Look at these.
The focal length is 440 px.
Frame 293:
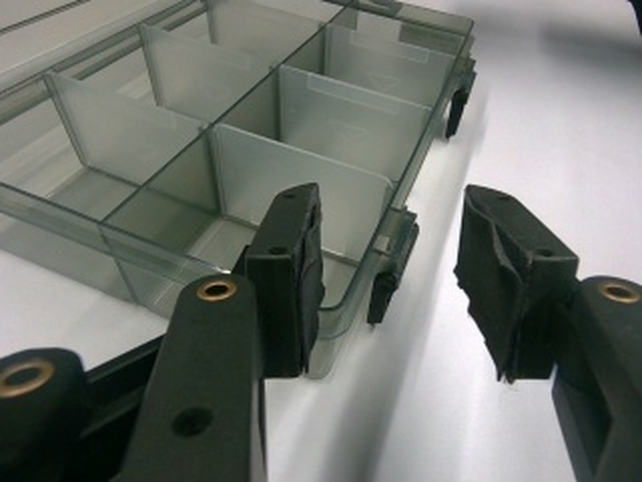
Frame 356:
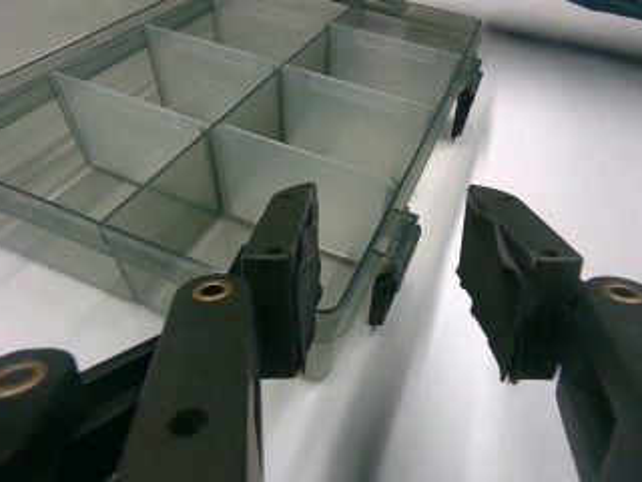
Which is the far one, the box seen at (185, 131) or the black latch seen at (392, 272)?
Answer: box
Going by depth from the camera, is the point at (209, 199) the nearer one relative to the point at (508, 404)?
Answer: No
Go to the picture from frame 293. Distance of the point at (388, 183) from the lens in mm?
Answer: 129
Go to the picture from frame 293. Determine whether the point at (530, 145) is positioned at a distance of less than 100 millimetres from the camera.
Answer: No
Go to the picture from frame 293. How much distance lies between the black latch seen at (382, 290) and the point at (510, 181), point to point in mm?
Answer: 110
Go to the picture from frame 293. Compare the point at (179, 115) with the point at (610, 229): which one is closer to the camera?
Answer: point at (179, 115)
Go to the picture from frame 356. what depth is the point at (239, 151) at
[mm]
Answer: 144
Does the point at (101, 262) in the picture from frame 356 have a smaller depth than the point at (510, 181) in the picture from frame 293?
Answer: Yes
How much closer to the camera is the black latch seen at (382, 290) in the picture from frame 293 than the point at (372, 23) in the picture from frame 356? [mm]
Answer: 109
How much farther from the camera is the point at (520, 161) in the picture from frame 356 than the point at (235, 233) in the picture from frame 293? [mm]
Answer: 43
